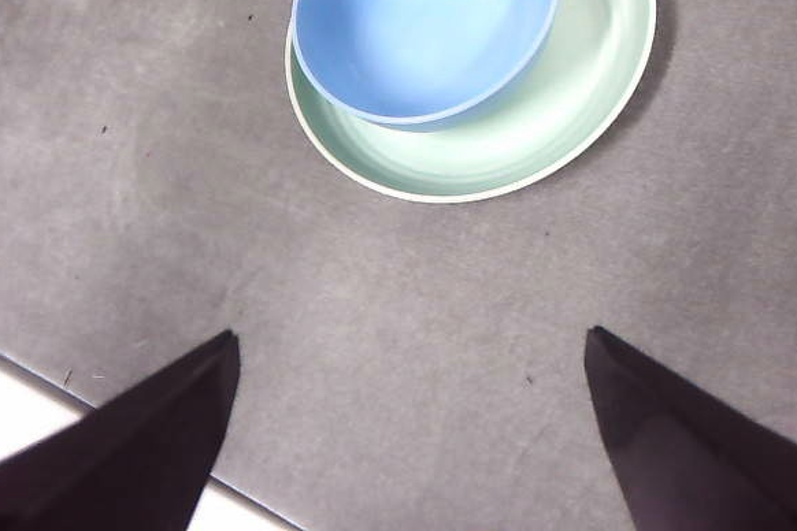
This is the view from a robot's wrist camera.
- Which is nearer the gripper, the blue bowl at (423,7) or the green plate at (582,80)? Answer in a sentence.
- The answer is the green plate.
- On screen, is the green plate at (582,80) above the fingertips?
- Yes.
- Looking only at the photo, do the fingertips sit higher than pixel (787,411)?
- Yes.
